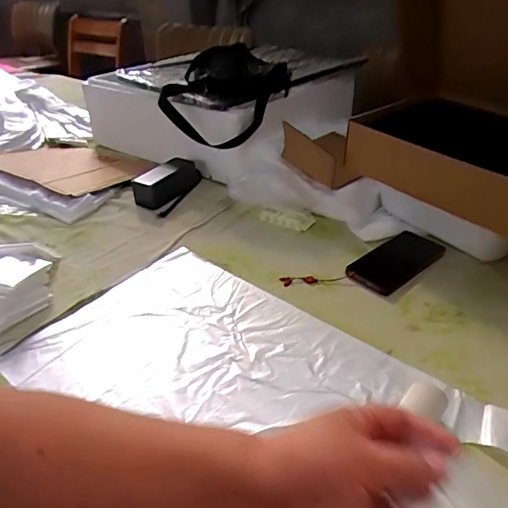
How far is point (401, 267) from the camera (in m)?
0.71
